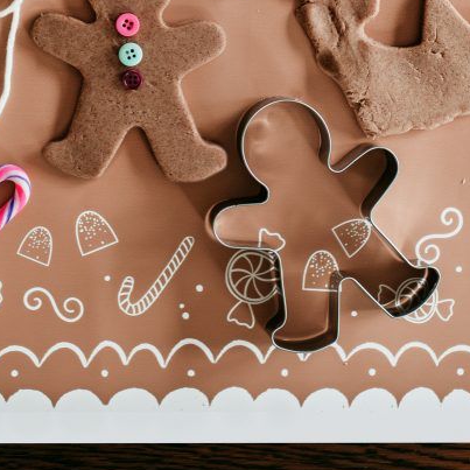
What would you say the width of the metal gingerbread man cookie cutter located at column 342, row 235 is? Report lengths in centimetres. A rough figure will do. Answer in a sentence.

Edge to edge, the metal gingerbread man cookie cutter located at column 342, row 235 spans 8 centimeters.

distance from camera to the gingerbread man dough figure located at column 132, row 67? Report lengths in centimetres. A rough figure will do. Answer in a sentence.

The estimated depth of the gingerbread man dough figure located at column 132, row 67 from the camera is 49 centimeters.

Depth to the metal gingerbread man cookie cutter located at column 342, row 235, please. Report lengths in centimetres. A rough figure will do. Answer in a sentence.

From the lens, the metal gingerbread man cookie cutter located at column 342, row 235 is about 49 centimeters away.

